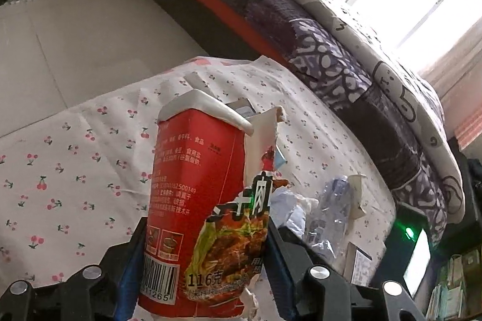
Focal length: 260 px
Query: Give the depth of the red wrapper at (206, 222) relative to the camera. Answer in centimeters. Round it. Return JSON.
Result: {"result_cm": 9}
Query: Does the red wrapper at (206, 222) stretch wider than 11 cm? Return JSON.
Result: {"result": false}
